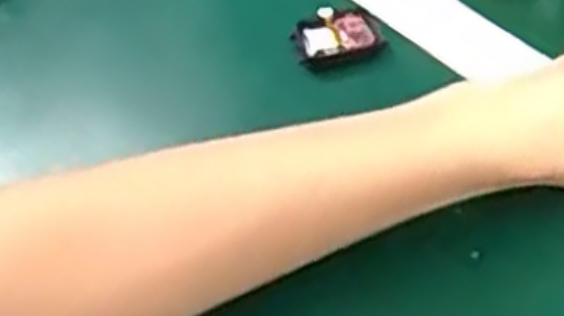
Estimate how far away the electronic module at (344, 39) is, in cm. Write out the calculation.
Edges: (294, 48), (377, 25)
True size ≈ 4.6 cm
Size in the image = √((377 − 294)² + (48 − 25)²) = 86 px
Focal length ≈ 1040 px
Distance = focal length × true size / size in the image = 1040 × 4.6 / 86 = 55.6 cm
